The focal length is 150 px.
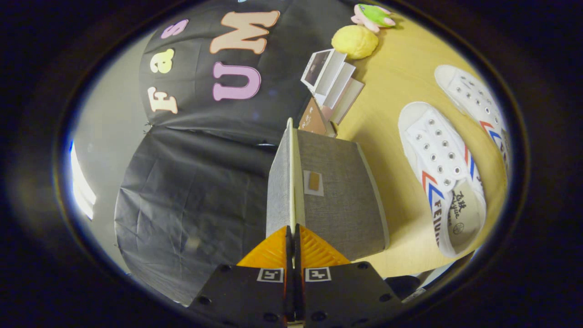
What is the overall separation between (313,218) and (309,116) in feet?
1.77

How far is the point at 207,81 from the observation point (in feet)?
2.14

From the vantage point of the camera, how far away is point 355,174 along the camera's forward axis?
26.2 cm

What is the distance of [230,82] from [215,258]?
1.18 m

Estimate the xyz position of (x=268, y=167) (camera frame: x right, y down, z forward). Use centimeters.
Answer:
(-18.9, -2.0, 105.4)

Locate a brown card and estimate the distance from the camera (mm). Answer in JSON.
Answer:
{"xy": [314, 120], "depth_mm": 537}

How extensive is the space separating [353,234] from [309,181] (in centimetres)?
11.4

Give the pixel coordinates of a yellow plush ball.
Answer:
(355, 41)

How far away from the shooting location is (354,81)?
12.48 inches

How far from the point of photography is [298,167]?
0.705 ft

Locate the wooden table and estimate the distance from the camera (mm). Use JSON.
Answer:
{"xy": [391, 91], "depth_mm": 237}

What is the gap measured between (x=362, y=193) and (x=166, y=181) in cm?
109.9

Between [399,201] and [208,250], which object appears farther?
[208,250]

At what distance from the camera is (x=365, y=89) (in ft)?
1.05

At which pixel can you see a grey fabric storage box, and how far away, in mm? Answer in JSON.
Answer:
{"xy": [339, 200], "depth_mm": 212}

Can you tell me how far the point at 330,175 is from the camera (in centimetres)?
23.5

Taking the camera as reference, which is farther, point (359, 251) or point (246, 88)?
point (246, 88)

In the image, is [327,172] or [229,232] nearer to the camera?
[327,172]

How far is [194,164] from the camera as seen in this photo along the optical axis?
0.87 metres

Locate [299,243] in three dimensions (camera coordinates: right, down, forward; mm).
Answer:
(4, 68, 107)

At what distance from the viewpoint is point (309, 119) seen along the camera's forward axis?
23.52 inches
